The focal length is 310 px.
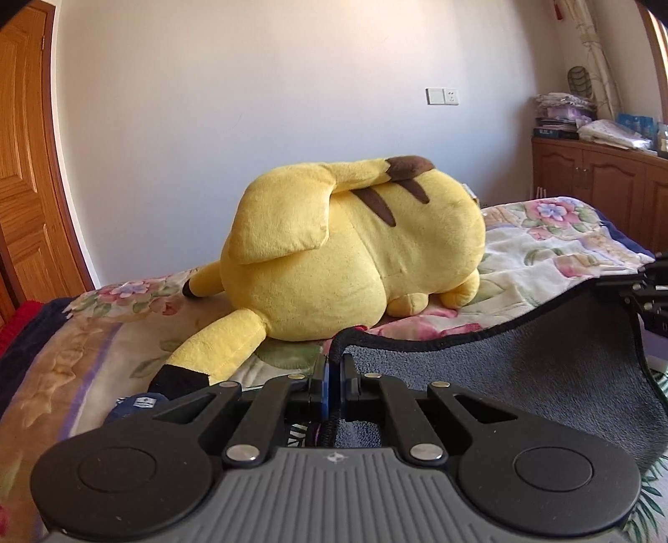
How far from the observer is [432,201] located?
0.383 meters

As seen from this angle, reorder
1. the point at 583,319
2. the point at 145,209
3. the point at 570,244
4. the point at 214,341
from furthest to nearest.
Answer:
the point at 145,209 > the point at 570,244 > the point at 214,341 > the point at 583,319

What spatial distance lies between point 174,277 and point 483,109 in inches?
60.17

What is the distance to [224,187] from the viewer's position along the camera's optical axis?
48.86 inches

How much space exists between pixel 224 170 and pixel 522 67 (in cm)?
165.1

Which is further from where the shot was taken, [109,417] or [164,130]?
[164,130]

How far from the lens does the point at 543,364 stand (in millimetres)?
170

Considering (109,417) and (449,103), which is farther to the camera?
(449,103)

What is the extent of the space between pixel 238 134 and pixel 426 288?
1126 mm

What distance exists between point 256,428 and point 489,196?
169.0 cm

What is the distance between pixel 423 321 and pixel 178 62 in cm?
140.8

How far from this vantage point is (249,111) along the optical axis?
3.660 ft

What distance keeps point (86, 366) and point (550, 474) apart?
0.505 m

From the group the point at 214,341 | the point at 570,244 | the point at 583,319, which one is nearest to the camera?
the point at 583,319

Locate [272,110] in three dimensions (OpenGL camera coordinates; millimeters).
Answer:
(-272, 752, -1133)

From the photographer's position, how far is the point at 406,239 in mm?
386

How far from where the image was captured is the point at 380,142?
126.6 cm

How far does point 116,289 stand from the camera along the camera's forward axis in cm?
56.3

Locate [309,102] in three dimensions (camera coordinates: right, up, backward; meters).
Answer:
(-0.117, 0.790, -1.146)

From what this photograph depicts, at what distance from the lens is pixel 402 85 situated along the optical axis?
1161 mm

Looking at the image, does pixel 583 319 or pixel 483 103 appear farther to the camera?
pixel 483 103

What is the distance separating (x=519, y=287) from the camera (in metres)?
0.429

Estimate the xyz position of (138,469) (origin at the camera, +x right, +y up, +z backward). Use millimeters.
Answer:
(-41, -38, -47)
